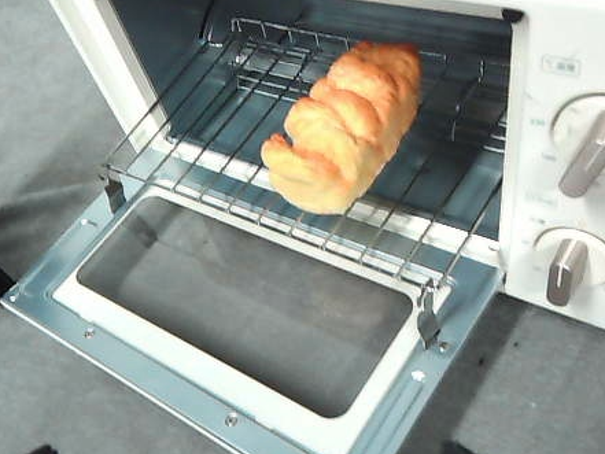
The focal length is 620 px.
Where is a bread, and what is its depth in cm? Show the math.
Location: (347, 128)
Opposite edges: (288, 201), (410, 45)
Size in pixels = √((410 - 288)² + (201 - 45)²) = 198 px
Real size ≈ 10.7 cm
Depth = focal length · real size / size in pixels = 620 · 10.7 / 198 = 33.5 cm
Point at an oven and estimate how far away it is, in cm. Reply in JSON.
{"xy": [298, 333], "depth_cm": 40.4}
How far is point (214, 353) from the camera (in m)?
0.415
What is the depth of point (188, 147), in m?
0.469
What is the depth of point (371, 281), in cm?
41.0
